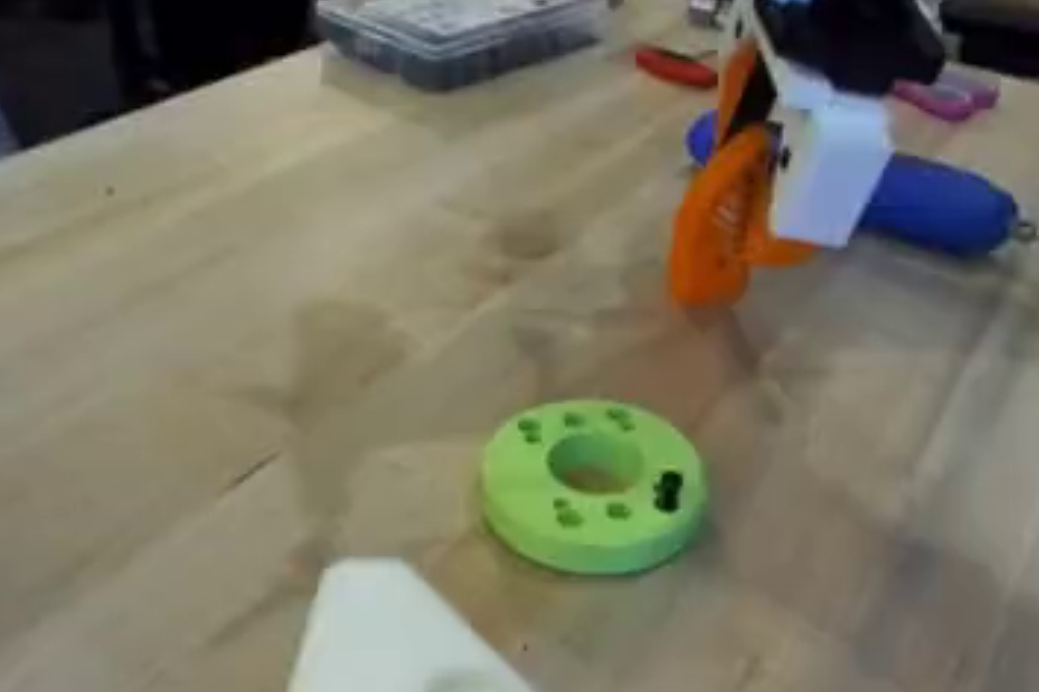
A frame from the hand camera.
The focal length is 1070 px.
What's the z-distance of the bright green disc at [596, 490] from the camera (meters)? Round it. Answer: 0.43 meters.
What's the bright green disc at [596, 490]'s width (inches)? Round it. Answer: 3 inches.
